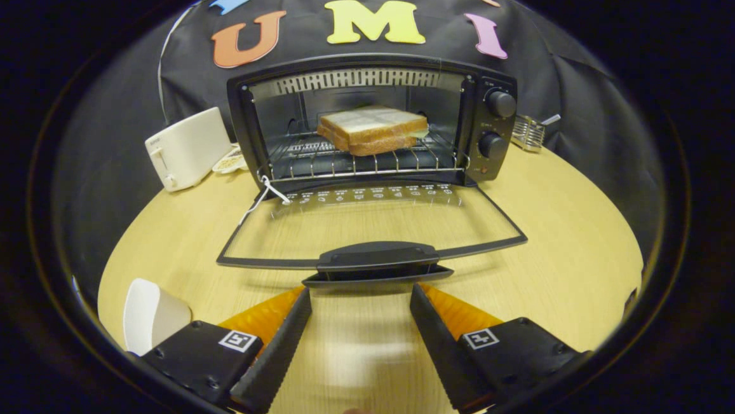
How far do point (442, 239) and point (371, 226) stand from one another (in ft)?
0.256

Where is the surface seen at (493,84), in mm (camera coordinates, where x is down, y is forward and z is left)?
(-165, 160, -151)

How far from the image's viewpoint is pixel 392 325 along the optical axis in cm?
12.9

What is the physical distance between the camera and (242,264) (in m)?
0.128

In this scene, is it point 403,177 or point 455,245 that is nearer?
point 455,245

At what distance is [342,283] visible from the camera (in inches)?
5.09

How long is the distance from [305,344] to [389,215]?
0.574 ft

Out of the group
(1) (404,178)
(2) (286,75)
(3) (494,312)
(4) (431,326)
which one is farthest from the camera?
(1) (404,178)

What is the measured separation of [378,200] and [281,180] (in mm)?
126

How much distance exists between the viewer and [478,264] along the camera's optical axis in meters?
0.170

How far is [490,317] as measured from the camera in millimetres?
83

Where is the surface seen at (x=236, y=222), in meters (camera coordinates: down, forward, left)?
(0.024, 0.230, 0.174)

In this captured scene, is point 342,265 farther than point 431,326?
Yes

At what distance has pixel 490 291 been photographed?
0.471ft

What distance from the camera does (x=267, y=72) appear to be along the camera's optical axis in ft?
0.471

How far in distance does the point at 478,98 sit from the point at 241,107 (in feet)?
0.868

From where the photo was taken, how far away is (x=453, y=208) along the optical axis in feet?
0.787
